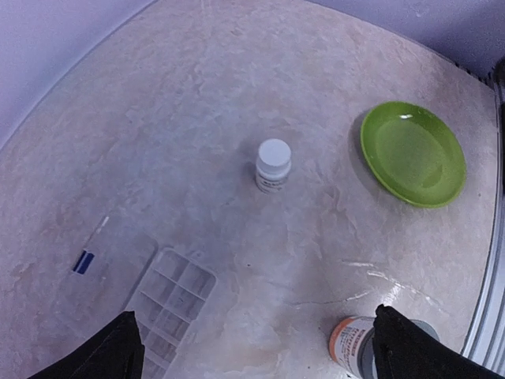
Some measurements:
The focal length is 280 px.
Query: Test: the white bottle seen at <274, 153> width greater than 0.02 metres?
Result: yes
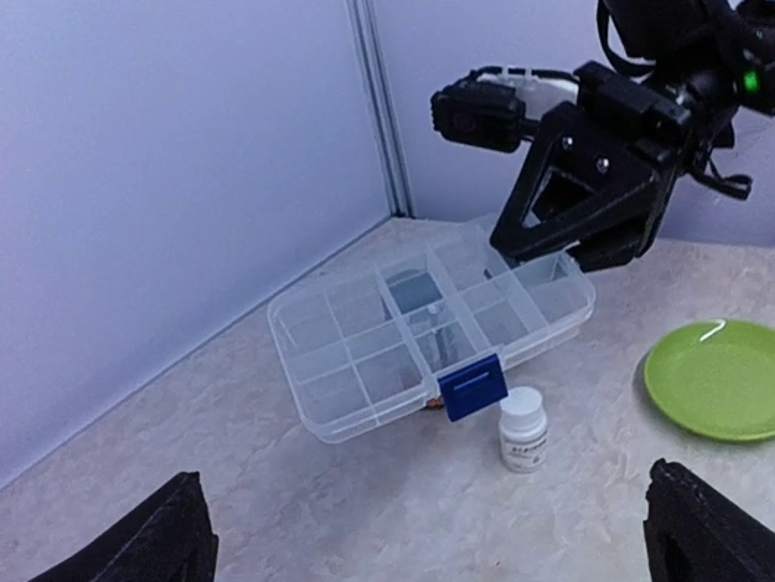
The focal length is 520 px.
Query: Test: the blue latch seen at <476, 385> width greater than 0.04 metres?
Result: no
